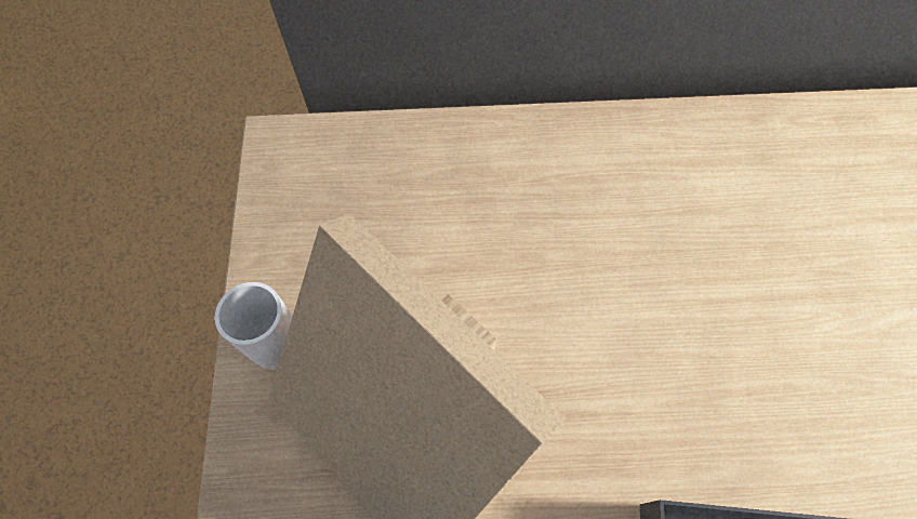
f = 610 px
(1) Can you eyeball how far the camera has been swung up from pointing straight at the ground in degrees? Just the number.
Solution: 25
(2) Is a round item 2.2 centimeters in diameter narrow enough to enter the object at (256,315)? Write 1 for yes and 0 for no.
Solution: 1
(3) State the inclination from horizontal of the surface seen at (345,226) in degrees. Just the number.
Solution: 31
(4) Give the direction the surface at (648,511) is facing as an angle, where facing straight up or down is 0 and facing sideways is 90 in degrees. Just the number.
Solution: 90
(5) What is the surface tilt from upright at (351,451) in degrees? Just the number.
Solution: 31
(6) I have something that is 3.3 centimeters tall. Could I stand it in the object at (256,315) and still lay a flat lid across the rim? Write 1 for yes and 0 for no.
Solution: 1
